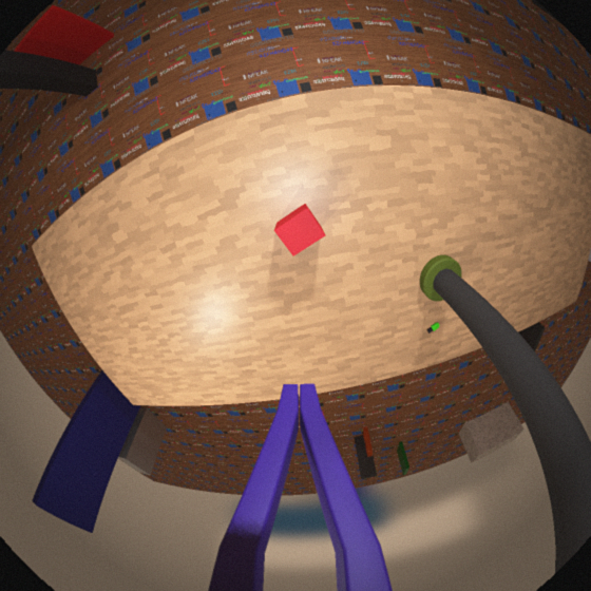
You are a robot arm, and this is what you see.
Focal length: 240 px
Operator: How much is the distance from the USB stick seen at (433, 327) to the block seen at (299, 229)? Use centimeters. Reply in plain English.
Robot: The distance of the USB stick seen at (433, 327) from the block seen at (299, 229) is about 36.0 cm.
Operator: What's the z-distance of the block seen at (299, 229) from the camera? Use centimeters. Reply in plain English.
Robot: Along the camera's viewing axis, the block seen at (299, 229) is 30.3 cm out.
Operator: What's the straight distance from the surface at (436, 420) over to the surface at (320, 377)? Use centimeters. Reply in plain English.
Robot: As the crow flies, the surface at (436, 420) to the surface at (320, 377) is 228.2 cm.
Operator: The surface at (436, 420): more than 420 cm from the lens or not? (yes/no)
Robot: No.
